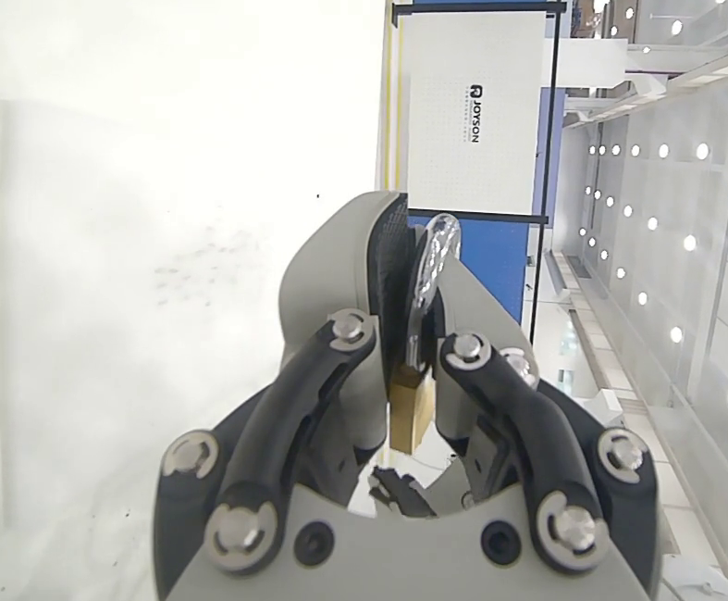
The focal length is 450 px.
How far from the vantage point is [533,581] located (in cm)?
6.4

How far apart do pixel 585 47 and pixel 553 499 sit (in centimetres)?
581.7

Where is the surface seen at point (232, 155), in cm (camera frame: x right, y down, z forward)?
(-10.3, -11.3, 34.6)

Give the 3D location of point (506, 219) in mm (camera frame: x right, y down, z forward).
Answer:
(1054, -589, 3155)

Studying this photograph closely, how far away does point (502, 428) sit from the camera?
0.082 metres

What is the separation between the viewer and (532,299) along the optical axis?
3.452 m

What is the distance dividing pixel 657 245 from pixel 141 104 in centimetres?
659.9

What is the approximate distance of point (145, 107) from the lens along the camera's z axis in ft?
0.857

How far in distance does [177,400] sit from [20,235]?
0.164 m

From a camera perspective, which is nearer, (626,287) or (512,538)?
(512,538)

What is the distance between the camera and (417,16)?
282.5 cm

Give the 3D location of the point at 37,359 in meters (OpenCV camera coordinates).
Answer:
(-0.158, 0.028, 0.233)

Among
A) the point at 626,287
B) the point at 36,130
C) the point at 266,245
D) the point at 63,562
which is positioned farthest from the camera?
the point at 626,287

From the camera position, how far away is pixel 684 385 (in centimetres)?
513.1

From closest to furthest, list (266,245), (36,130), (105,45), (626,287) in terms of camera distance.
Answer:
(36,130), (105,45), (266,245), (626,287)

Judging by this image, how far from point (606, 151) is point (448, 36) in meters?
4.420

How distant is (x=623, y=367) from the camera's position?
609.5 centimetres

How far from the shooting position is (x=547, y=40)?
264.0 centimetres

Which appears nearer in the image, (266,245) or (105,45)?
(105,45)

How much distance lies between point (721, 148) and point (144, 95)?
19.241ft

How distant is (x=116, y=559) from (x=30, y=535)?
79 mm

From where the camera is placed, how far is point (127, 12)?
0.233 meters

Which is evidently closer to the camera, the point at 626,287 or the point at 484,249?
the point at 484,249
